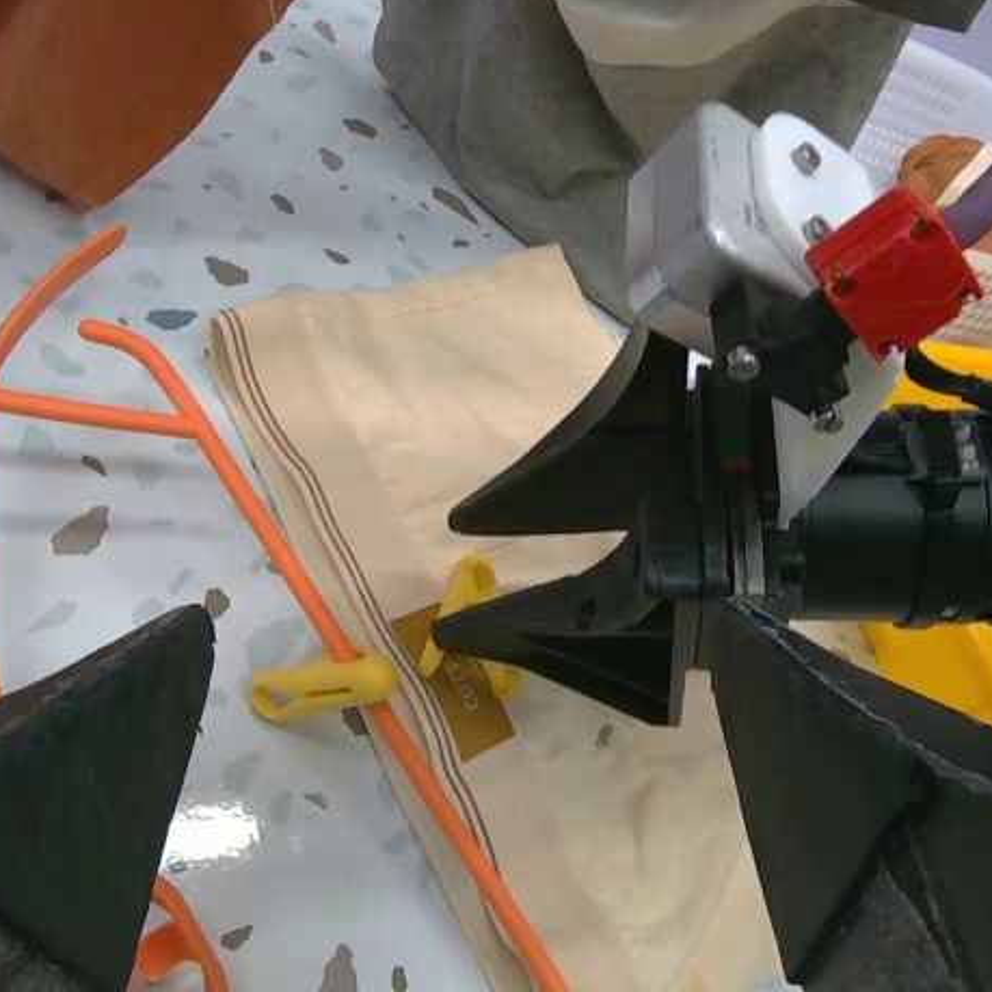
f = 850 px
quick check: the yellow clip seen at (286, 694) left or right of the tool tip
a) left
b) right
a
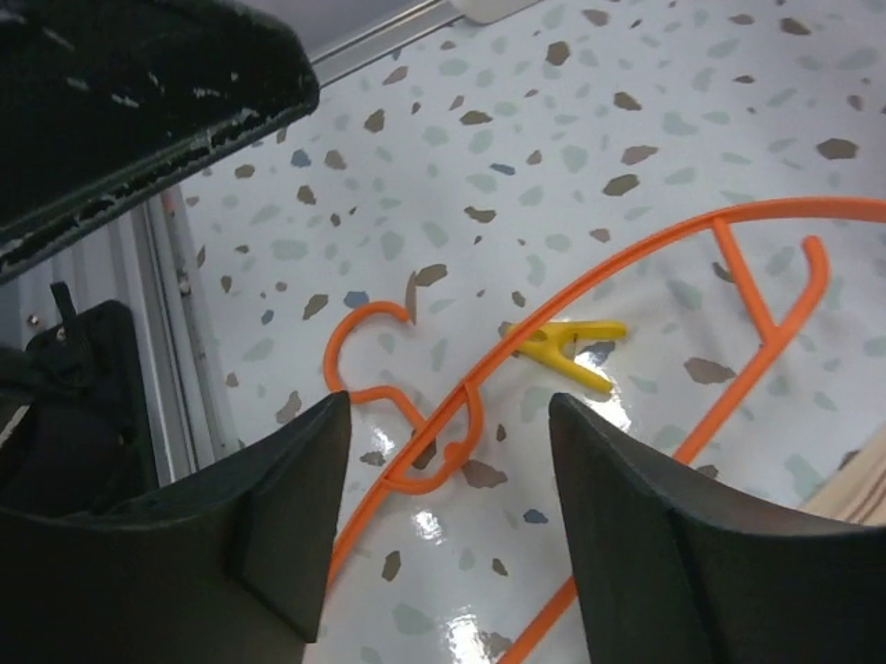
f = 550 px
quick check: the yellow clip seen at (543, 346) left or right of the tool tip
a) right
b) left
a
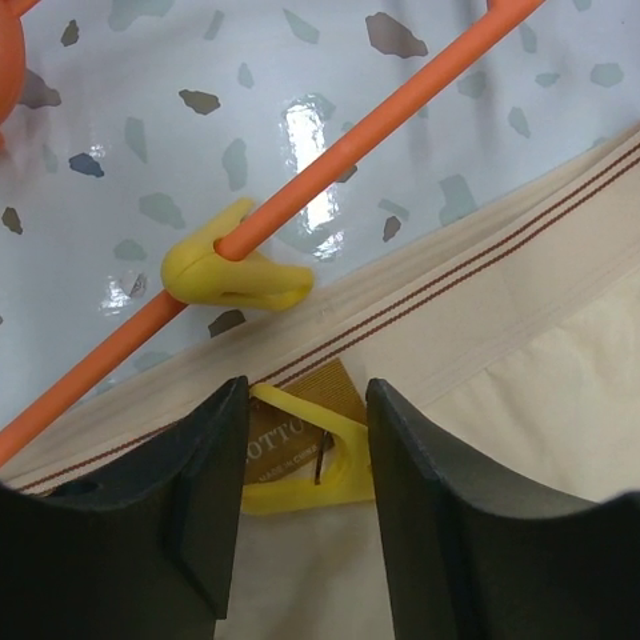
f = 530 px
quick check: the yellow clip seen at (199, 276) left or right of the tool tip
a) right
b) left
b
